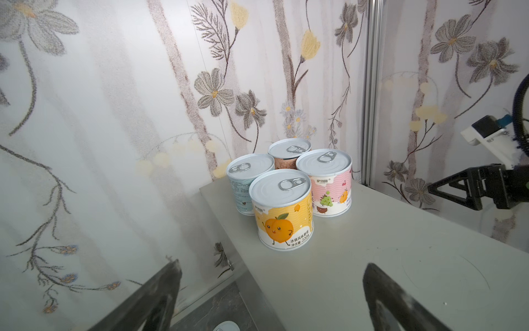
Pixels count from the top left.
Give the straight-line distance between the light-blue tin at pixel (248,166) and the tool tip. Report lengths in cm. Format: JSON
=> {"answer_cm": 19.5}
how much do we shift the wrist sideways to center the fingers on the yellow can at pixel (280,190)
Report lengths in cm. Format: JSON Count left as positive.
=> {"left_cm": -1.4}
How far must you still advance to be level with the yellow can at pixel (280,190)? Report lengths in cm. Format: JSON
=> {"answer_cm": 12.0}
